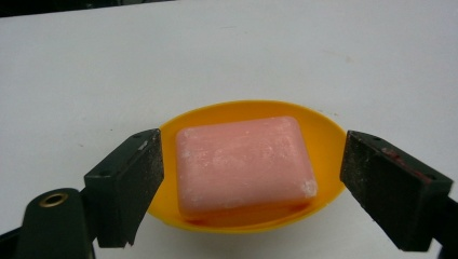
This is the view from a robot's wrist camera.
How wide do my fingers need to spread to hold the pink soap bar @ (245,169)?

4.9 cm

How much length does the pink soap bar @ (245,169) have?

7.3 cm

How far off is the yellow dish @ (323,134) from the pink soap bar @ (245,169)?

5.6 cm

